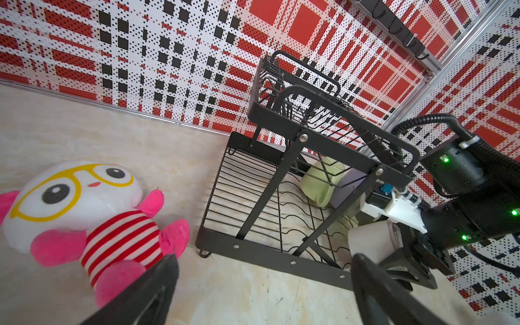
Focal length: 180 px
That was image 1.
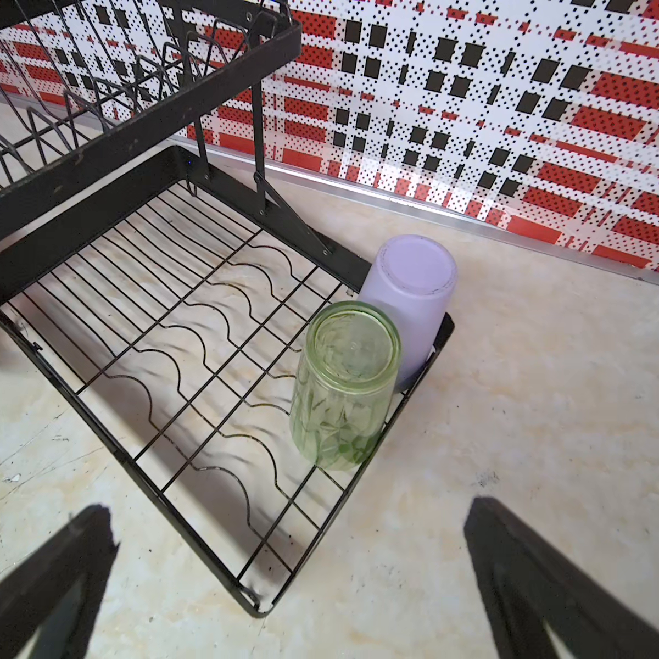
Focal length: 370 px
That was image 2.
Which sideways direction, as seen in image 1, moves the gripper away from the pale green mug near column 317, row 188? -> left
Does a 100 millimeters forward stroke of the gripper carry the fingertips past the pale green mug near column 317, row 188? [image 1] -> no
